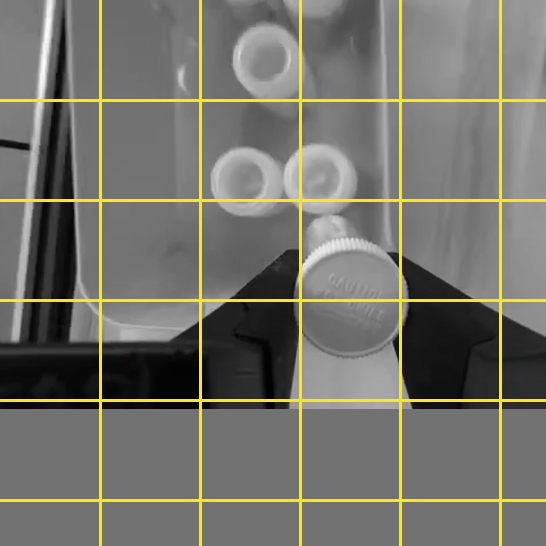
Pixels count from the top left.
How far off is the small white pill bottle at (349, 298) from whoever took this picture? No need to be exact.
About 3 inches
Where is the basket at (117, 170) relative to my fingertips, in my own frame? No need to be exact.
4 inches left, 0 inches up, 3 inches forward
